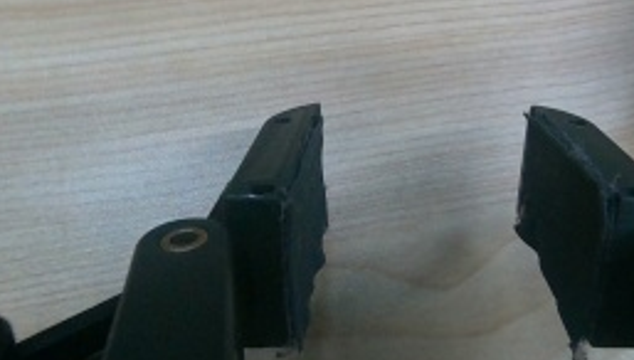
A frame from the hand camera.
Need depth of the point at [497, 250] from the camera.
About 0.118 m from the camera.

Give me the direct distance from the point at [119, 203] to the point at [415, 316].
Straight line: 0.069 m.

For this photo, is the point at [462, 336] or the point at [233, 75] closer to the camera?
That would be the point at [462, 336].

